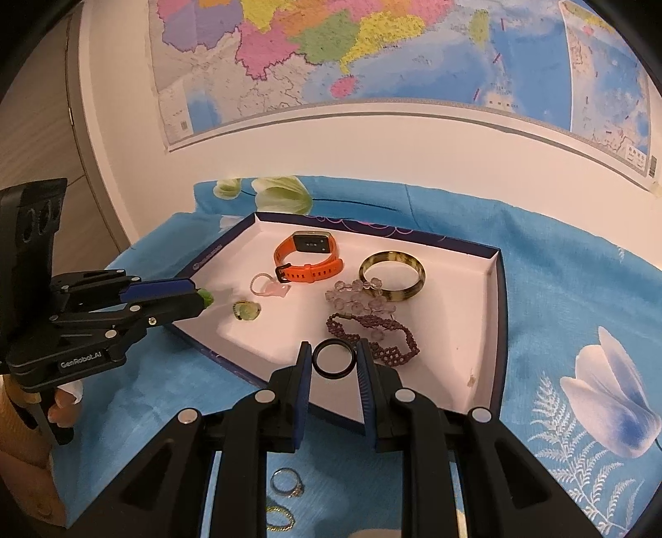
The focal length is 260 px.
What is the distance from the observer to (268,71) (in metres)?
0.264

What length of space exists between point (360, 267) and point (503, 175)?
8.03 inches

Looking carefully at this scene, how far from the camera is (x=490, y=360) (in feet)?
0.480

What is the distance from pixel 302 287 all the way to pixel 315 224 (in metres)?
0.087

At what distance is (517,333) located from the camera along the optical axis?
0.165m

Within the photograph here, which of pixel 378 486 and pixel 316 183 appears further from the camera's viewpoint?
pixel 316 183

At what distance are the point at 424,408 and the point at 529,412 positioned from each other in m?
0.126

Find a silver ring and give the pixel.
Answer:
(286,483)

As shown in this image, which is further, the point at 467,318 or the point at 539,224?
the point at 539,224

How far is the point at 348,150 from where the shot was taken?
0.306 metres

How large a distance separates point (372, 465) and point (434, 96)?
0.339 m

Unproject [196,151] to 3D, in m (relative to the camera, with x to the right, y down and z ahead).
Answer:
(-0.299, -0.295, 0.439)

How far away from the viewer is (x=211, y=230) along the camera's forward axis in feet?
1.197

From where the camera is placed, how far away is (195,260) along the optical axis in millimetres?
254

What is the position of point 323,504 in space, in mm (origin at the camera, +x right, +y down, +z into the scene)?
(-5, 123, 104)

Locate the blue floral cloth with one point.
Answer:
(559, 289)

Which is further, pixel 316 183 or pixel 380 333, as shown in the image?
pixel 316 183

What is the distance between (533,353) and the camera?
0.147 m

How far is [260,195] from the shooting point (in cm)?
40.1

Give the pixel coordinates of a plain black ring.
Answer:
[333,358]
